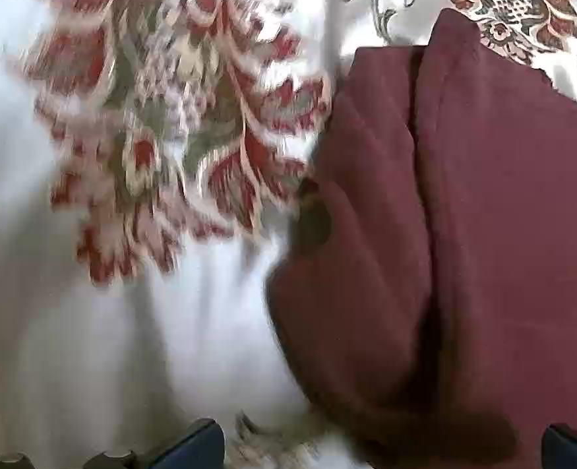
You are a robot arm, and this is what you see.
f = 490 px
[request] Depth reading at point (368, 254)?
1: 378 mm
2: 554 mm
3: 258 mm
4: 176 mm
[reply] 4: 176 mm
[request] Give me the direct distance from point (498, 90) to the folded maroon knit garment located at (574, 264).
1: 99 mm
2: 179 mm
[reply] 1: 99 mm
[request] Tell me the distance from the viewpoint to the folded maroon knit garment located at (574, 264).
1: 661 mm
2: 376 mm
3: 122 mm
4: 214 mm
[reply] 4: 214 mm
[request] Depth of point (369, 468) from the viewer?
1: 324 mm
2: 159 mm
[reply] 2: 159 mm
[request] Work out how far point (297, 6) is from point (369, 468).
1: 211 mm
2: 461 mm
[reply] 1: 211 mm
[request] Would you say point (5, 162) is behind point (297, 6), depth-wise, from the camera's view?
1: Yes
2: No
[reply] 2: No
[request] Camera distance of point (498, 90)?
1: 2362 mm
2: 234 mm
3: 1093 mm
4: 506 mm
[reply] 2: 234 mm
